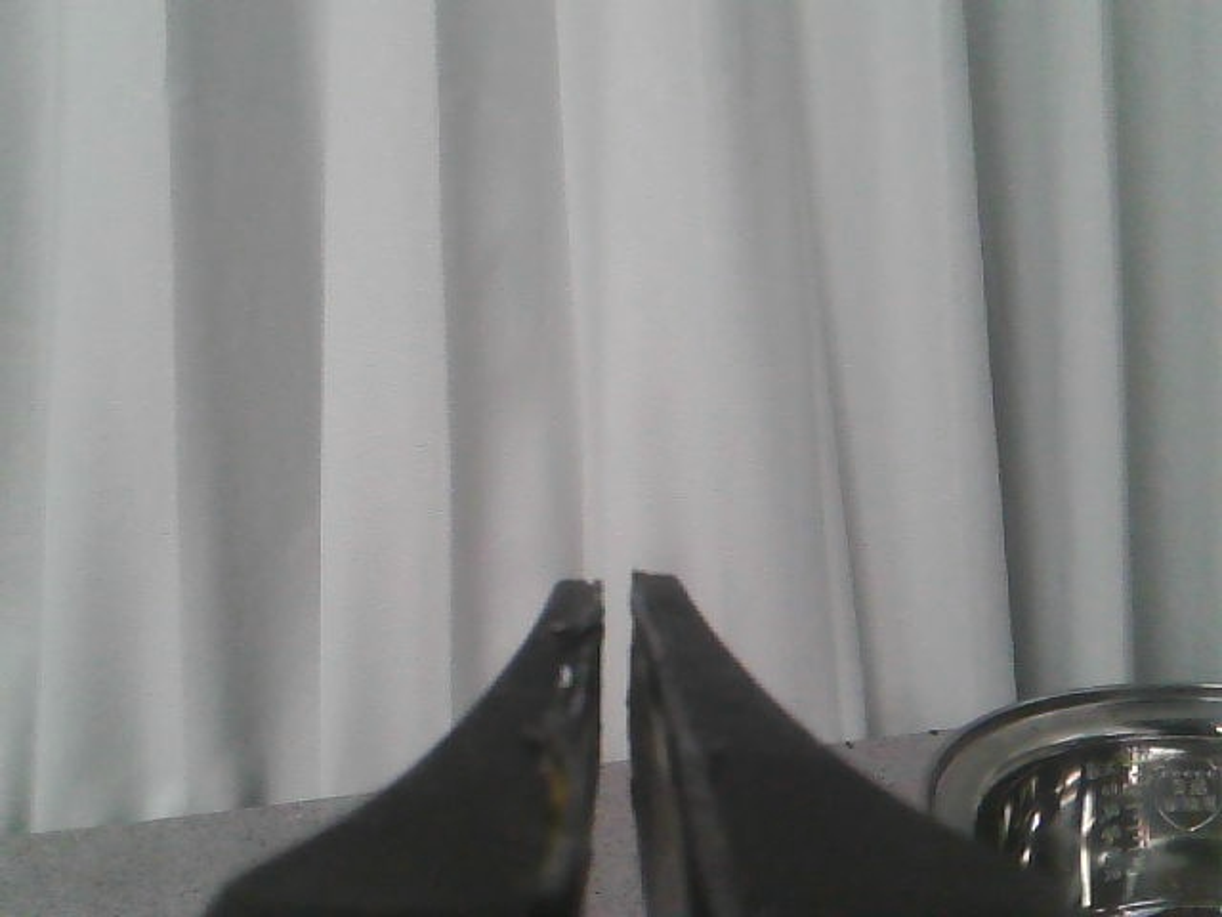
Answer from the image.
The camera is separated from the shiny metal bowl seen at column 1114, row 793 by 0.386 m.
